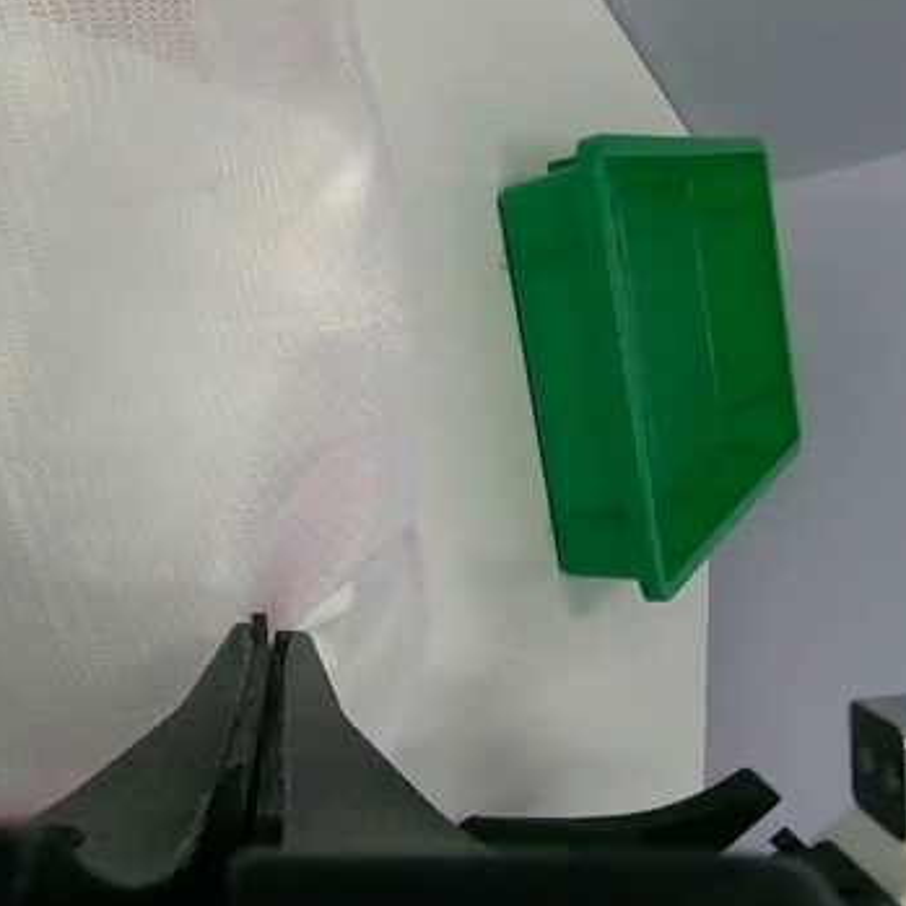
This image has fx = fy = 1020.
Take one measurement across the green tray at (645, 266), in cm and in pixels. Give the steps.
Actual size ≈ 24.5 cm
Opposite edges: (627, 138), (690, 577)
Apparent size = √((690 - 627)² + (577 - 138)²) = 443 px
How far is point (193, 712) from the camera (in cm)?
10.8
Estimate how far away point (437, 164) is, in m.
0.493
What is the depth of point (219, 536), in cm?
16.0
